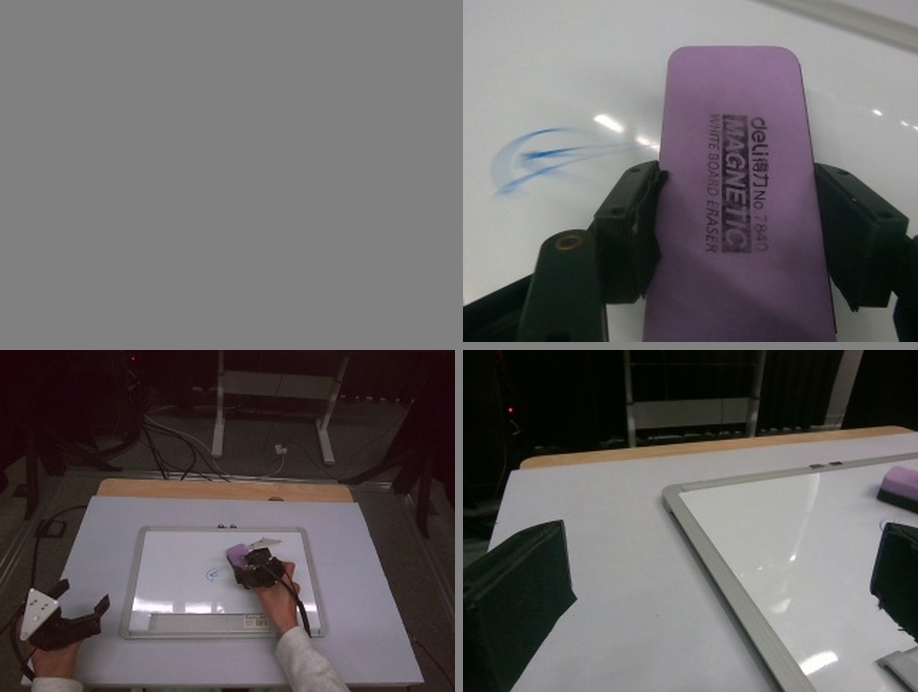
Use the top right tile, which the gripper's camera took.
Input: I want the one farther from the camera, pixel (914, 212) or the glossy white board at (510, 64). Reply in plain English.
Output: The glossy white board at (510, 64) is deeper.
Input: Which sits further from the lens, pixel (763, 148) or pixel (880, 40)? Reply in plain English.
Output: I'd go with pixel (880, 40).
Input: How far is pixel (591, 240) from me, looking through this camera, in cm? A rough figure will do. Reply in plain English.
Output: About 7 cm.
